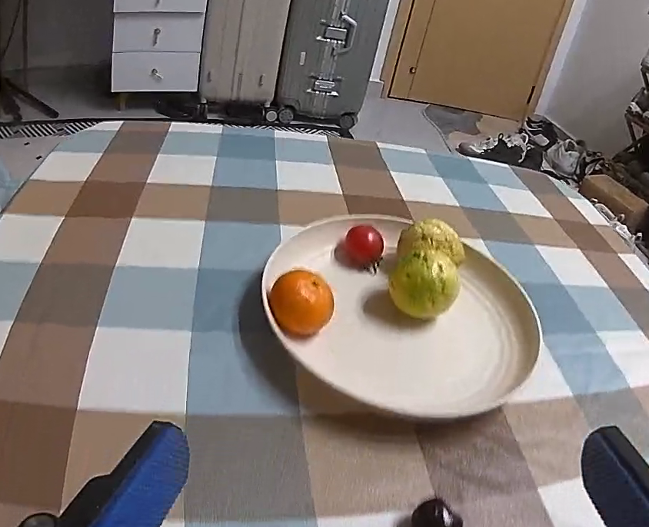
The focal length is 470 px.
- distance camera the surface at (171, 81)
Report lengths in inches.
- 65.0 inches
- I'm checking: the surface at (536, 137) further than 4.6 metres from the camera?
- No
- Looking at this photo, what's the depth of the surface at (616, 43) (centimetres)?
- 189.7 centimetres
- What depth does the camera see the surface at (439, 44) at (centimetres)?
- 222.1 centimetres
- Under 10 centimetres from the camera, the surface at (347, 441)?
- No
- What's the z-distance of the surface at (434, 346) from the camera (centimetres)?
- 31.9 centimetres
